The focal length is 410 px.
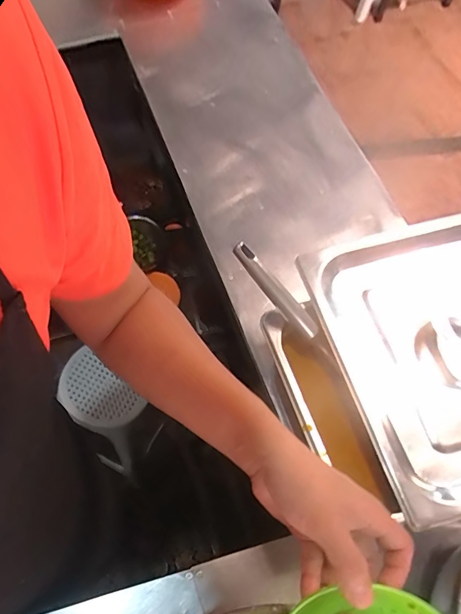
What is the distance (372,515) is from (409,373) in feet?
0.722

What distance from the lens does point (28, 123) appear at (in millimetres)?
229

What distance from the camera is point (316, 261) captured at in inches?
20.36

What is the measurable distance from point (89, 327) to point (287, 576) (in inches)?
13.99

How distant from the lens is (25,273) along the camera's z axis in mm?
235

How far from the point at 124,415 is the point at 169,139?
641 mm

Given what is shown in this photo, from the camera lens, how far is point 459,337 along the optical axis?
1.696 feet

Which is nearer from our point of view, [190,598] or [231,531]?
[190,598]

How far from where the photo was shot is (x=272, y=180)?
2.444ft

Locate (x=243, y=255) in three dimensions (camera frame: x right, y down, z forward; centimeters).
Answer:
(0.7, -4.3, 47.1)

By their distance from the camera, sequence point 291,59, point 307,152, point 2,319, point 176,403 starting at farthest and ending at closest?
1. point 291,59
2. point 307,152
3. point 176,403
4. point 2,319

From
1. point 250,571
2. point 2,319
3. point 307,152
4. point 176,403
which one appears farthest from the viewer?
point 307,152

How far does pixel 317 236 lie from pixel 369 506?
18.48 inches

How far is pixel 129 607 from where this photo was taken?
14.69 inches

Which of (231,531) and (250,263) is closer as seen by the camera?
(250,263)

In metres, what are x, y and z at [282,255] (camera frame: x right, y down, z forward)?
(0.069, -0.060, 0.687)

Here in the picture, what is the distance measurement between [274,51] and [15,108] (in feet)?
2.594

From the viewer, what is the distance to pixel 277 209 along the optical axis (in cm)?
71.8

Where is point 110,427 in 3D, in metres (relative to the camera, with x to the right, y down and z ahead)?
(-0.332, 0.334, 1.032)

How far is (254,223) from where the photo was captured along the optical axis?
692 mm

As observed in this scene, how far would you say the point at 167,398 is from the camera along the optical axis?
372mm

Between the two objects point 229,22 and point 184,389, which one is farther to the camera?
point 229,22

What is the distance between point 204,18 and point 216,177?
14.79 inches
